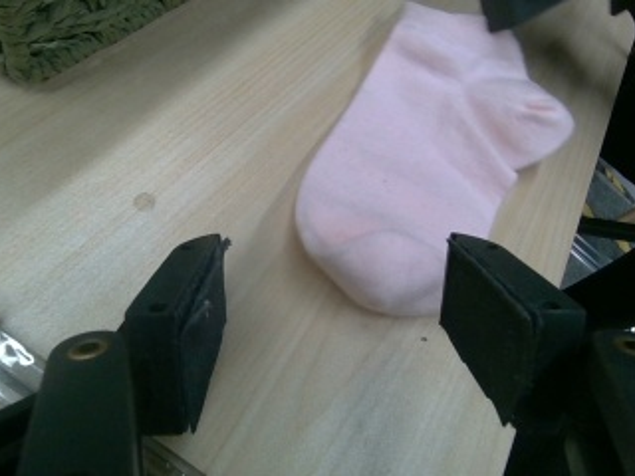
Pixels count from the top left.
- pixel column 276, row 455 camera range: 12 cm
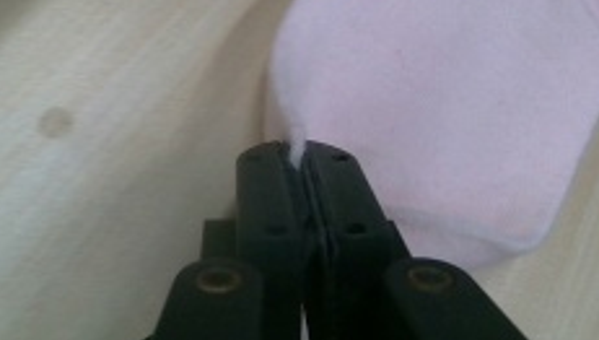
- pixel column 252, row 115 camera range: 12 cm
